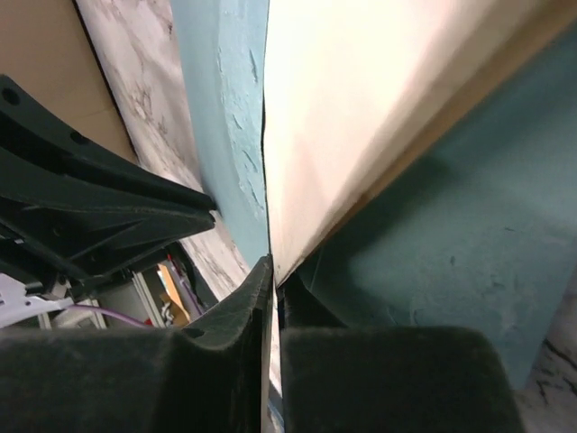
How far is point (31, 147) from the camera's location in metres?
0.17

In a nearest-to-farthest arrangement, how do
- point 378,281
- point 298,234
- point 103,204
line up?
point 378,281
point 298,234
point 103,204

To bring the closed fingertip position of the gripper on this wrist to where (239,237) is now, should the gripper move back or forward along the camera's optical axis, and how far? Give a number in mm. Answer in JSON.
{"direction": "forward", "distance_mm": 58}

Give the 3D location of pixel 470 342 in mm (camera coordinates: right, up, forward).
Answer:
(17, -12, 33)

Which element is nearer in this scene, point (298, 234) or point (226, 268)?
point (298, 234)

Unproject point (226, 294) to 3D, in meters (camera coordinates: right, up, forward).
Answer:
(-0.061, -0.071, 0.332)

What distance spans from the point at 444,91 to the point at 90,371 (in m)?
0.06

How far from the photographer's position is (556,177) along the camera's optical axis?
5.1 cm

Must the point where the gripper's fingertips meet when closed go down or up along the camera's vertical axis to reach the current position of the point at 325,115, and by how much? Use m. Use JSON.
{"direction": "up", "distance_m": 0.045}

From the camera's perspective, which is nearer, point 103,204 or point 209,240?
point 103,204

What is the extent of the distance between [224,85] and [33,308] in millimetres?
453

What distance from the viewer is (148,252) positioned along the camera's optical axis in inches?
8.45

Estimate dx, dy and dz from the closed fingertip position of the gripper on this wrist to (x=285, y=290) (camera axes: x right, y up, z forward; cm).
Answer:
(0.4, -0.2, -4.4)

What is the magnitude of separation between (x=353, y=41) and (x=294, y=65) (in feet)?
0.08

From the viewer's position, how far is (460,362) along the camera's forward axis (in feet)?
0.10

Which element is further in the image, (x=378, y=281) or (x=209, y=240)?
(x=209, y=240)

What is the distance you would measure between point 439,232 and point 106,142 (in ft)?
1.48

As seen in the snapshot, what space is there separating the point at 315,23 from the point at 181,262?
0.44m

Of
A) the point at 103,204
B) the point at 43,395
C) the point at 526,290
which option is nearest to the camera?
the point at 43,395

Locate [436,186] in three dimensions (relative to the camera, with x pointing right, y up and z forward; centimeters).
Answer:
(2.9, 0.6, 7.0)

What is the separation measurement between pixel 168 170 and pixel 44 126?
0.15 meters

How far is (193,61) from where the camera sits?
0.15 meters

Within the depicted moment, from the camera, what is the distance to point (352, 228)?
10.2 cm

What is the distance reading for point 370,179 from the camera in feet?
0.28

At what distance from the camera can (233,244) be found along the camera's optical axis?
231 millimetres

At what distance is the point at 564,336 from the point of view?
61mm

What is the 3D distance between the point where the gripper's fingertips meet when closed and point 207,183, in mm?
93
